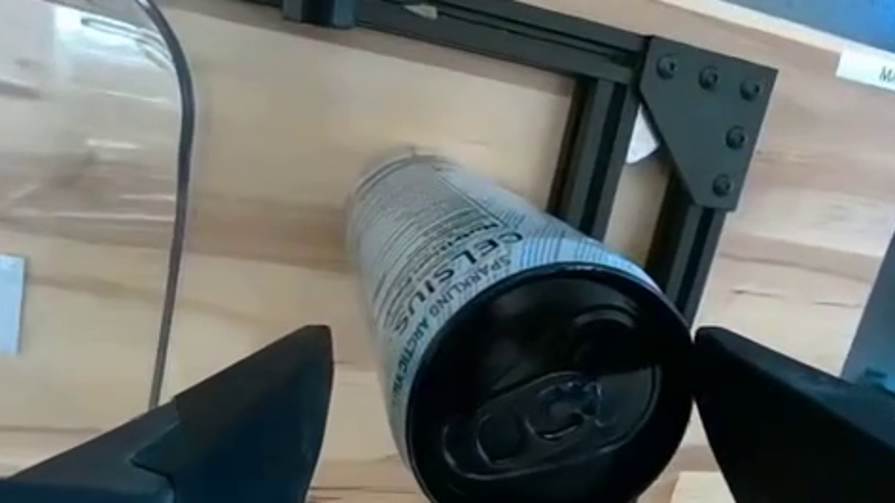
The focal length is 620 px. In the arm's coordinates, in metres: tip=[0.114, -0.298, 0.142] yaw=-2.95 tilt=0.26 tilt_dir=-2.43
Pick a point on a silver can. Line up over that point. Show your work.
Silver can: at (504, 350)
Spot straight below the gripper: (515, 352)
Offset right in the picture ≈ -0.005 m
Offset up in the picture ≈ 0.003 m
Picture right, in the arm's axes = (cos(yaw), sin(yaw)) = (cos(-2.95), sin(-2.95)) = (-0.982, -0.190)
Picture up, in the arm's axes = (-sin(yaw), cos(yaw)) = (0.190, -0.982)
Move = offset right × picture right + offset up × picture up = -0.005 × (-0.982, -0.190) + 0.003 × (0.190, -0.982) = (0.005, -0.002) m
Goal = tip + move = (0.114, -0.298) + (0.005, -0.002) = (0.119, -0.300) m
Length of the move = √(0.005² + (-0.002)²) = 0.005 m
Lined up already (within 0.02 m)? 0.005 < 0.02, so yes
